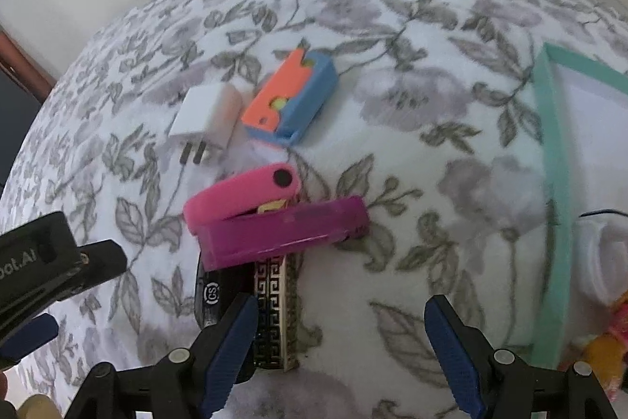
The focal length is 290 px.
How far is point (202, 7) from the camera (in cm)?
28.8
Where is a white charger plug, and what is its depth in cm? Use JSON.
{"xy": [207, 111], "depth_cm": 16.6}
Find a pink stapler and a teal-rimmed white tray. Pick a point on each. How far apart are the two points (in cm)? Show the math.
Pink stapler: at (243, 193), depth ≈ 11.8 cm
Teal-rimmed white tray: at (553, 169), depth ≈ 12.5 cm
Offset in the image plane ≈ 15.5 cm
Depth offset = 12.5 - 11.8 = 0.7 cm
Straight-line distance = √(offset in the image plane² + depth offset²) = √(15.5² + 0.7²) = 15.5 cm
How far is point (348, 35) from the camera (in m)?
0.203
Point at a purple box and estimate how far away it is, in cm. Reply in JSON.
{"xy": [281, 231], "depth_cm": 12.4}
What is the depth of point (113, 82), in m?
0.276
